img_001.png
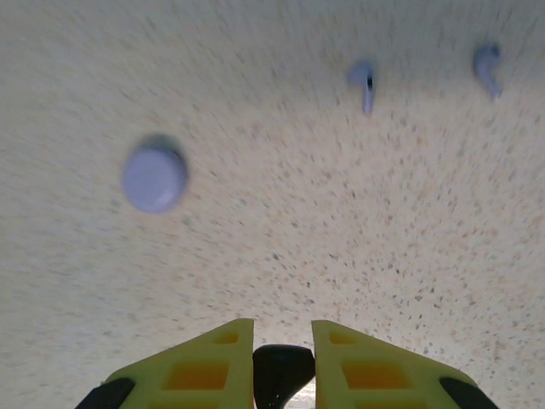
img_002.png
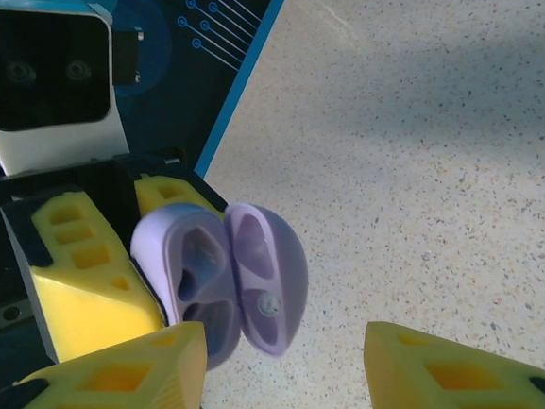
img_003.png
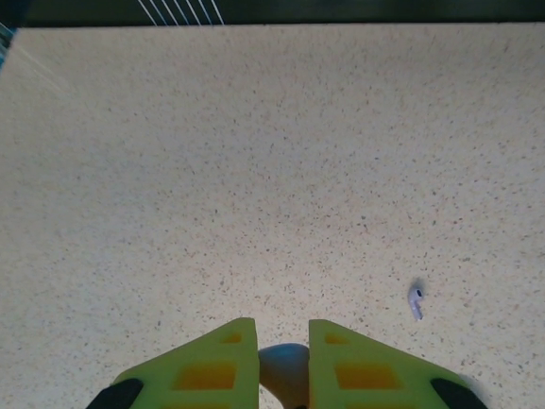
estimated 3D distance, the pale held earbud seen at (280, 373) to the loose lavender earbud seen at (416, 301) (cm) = 30
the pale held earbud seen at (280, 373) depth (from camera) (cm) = 9
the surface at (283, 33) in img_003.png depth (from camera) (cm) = 49
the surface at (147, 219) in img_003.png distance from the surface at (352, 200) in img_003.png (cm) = 25
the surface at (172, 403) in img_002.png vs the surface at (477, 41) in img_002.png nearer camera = surface at (172, 403) in img_002.png
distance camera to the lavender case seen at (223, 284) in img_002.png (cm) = 11
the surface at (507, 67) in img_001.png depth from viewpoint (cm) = 22
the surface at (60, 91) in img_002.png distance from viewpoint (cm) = 14
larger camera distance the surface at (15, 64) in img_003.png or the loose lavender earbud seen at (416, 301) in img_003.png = surface at (15, 64) in img_003.png
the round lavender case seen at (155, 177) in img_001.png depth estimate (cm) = 26
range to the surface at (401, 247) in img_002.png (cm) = 33
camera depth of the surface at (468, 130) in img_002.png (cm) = 32
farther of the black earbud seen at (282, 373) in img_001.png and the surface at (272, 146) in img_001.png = surface at (272, 146) in img_001.png
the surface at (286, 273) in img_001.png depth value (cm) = 26
